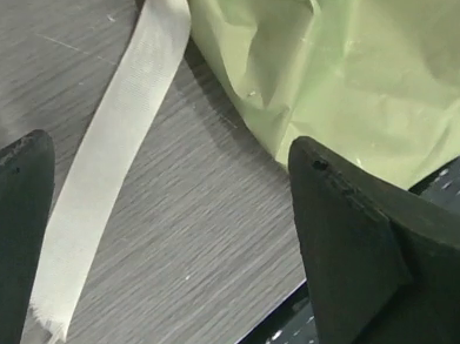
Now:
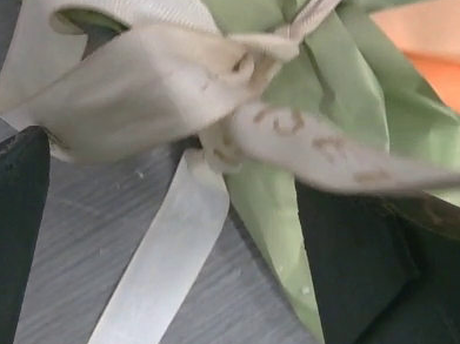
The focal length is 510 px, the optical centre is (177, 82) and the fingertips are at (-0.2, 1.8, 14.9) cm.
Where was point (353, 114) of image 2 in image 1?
out of view
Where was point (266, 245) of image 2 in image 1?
[221, 59]
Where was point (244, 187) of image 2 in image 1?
[200, 12]
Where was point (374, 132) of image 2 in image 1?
out of view
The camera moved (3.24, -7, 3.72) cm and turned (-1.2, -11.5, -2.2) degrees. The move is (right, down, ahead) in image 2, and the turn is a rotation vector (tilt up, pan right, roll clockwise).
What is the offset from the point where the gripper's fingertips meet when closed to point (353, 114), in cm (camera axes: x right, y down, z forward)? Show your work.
In image 1: out of view, so can't triangulate
Depth by eye ≈ 14.9 cm
Right of the camera = (x − centre x) × depth ÷ focal length = (353 − 177) × 14.9 ÷ 510 = 5.1 cm
Down from the camera = (y − centre y) × depth ÷ focal length = (114 − 82) × 14.9 ÷ 510 = 0.9 cm
From the fingertips = (right, down, depth) − fingertips = (5.1, 0.9, 14.9) − (-0.2, 1.8, 14.9) = (5.3, -0.9, 0.0) cm
Would closing now pinch that exact spot? no
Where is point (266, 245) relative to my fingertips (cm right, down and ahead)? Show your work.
In image 1: (221, 59)
Lens distortion: small
With the camera's turn undone = (221, 59) rotated by (1.2, 11.5, 2.2) degrees = (329, 51)
Shift in y = 51 − 245 = -194 px
Pixels from centre = 51 − 82 = -31 px
Depth = (focal length × move down − pixels from centre × move ahead) ÷ shift = (510 × (-7) − (-31) × 3.72) ÷ (-194) = (-3570 − (-115.32)) ÷ (-194) = -3454.68 ÷ (-194) = 17.8 cm
Right of the camera = (x − centre x) × depth ÷ focal length = (266 − 177) × 17.8 ÷ 510 = 3.1 cm
Down from the camera = (y − centre y) × depth ÷ focal length = (245 − 82) × 17.8 ÷ 510 = 5.7 cm
From the fingertips = (right, down, depth) − fingertips = (3.1, 5.7, 17.8) − (-0.2, 1.8, 14.9) = (3.3, 3.9, 2.9) cm
Would closing now pinch that exact spot? no
